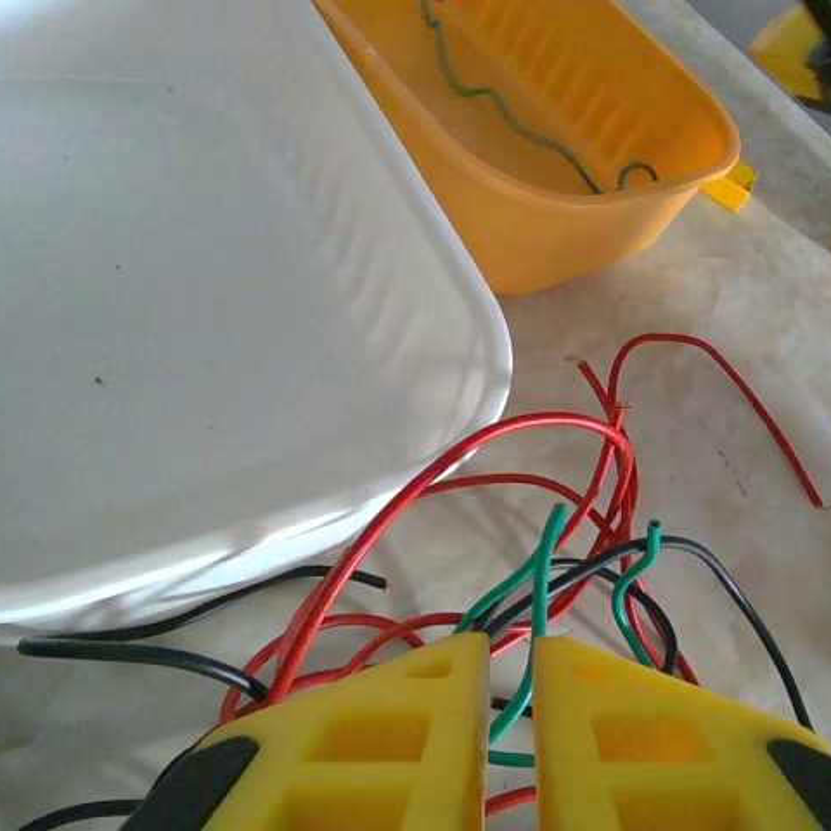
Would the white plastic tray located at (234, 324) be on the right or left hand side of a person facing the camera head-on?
right

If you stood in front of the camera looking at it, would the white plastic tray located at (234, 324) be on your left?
no

